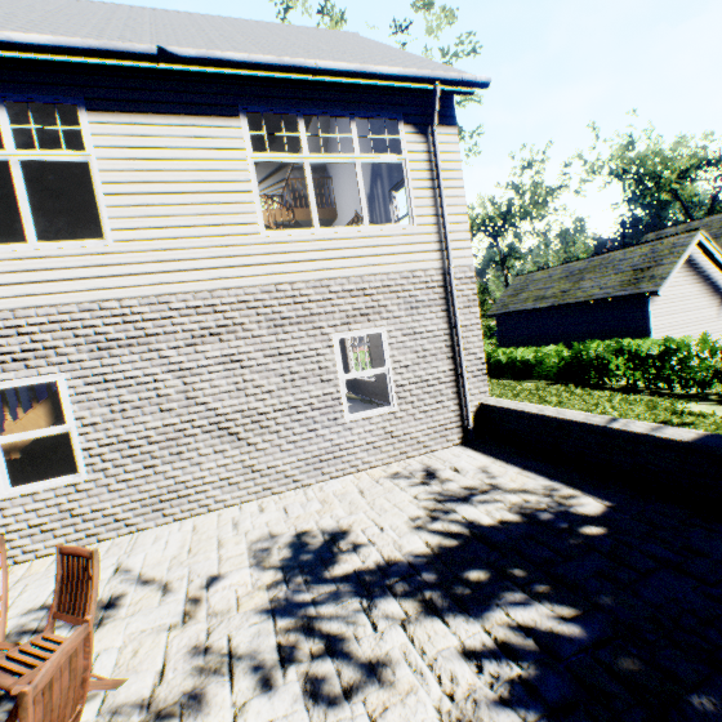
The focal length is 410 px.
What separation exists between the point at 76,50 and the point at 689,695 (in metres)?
9.13

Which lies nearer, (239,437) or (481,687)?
(481,687)

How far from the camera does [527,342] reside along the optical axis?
23.9 m

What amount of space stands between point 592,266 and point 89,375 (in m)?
22.5

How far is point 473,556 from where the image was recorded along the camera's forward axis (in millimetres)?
4294

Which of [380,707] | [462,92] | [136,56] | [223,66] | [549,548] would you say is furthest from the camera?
[462,92]

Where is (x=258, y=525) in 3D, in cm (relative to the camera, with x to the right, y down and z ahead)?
(-146, 237, 595)

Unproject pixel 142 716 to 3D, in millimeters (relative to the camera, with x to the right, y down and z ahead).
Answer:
(-1585, 2590, 3007)

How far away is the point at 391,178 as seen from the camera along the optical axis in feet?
34.9

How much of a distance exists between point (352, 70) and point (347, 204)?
707 centimetres

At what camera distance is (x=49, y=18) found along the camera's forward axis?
24.1 feet

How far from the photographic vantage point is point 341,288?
24.2 feet

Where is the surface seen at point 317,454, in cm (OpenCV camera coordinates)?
(-75, 166, 728)

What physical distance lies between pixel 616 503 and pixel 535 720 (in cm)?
323

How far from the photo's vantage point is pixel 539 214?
116 ft

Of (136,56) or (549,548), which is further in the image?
(136,56)

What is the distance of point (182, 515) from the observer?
660cm

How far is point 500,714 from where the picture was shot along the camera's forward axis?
8.29 ft

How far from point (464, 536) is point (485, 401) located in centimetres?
389

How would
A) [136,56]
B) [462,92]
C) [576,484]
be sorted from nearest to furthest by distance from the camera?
[576,484]
[136,56]
[462,92]

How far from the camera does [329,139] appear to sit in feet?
48.1

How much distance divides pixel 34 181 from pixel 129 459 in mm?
7005

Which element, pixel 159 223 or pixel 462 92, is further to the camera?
pixel 462 92
